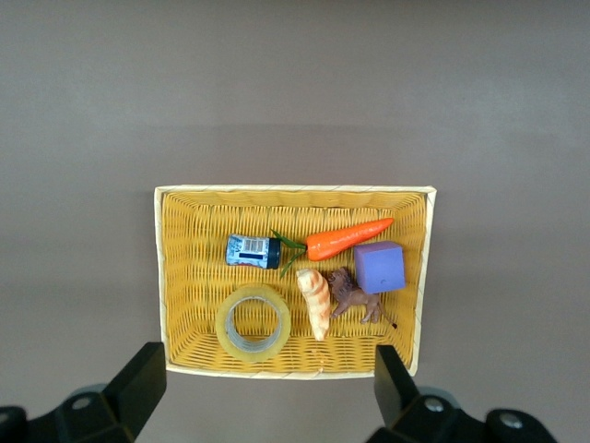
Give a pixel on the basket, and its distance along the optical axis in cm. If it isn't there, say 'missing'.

(x=295, y=191), 48.9cm

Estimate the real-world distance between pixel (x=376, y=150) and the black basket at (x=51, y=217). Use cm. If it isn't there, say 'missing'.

missing

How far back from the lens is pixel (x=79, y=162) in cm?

approximately 53.6cm

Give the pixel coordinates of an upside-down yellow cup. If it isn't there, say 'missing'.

missing

